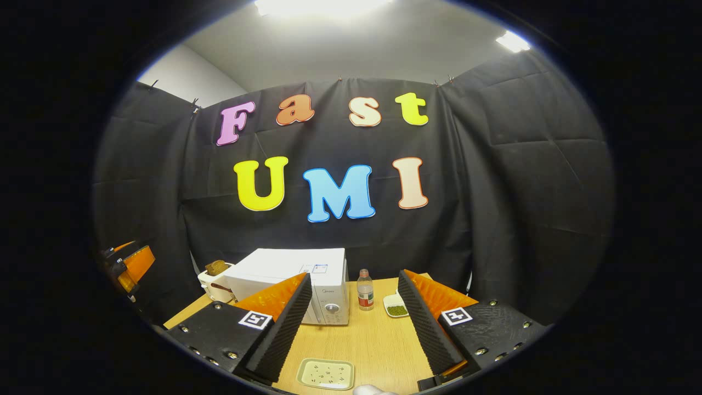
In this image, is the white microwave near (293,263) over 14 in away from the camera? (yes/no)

yes

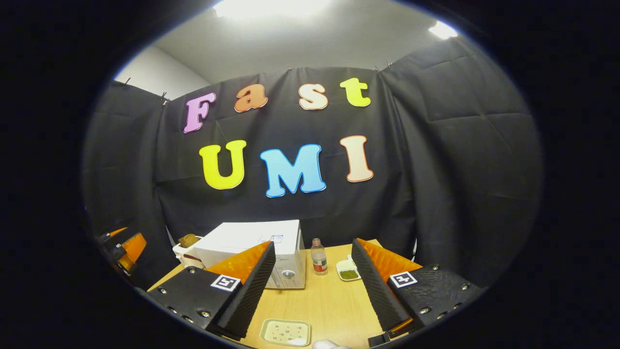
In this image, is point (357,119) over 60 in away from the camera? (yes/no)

no

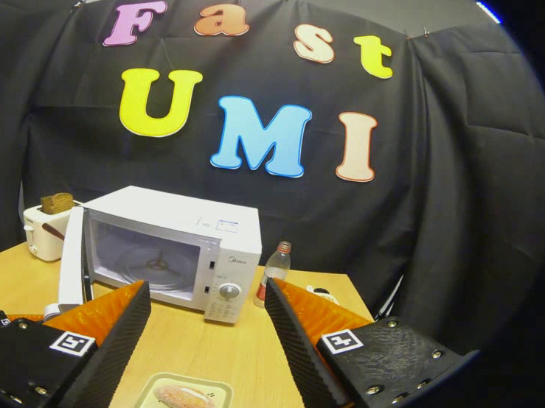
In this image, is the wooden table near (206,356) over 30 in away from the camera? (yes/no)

no

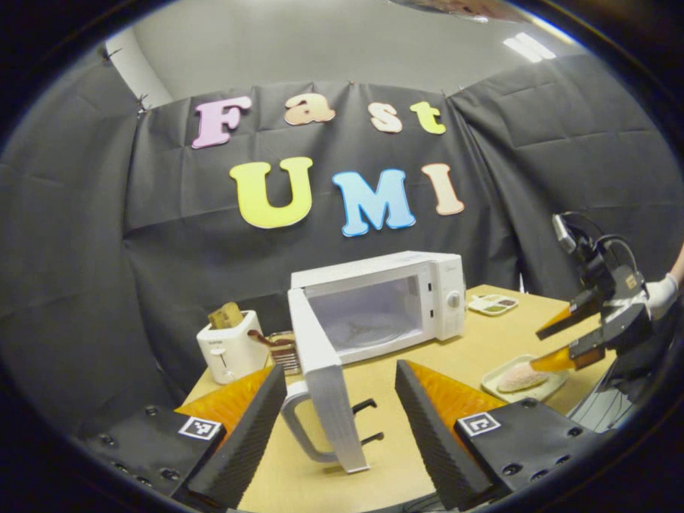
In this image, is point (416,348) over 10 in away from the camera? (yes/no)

yes

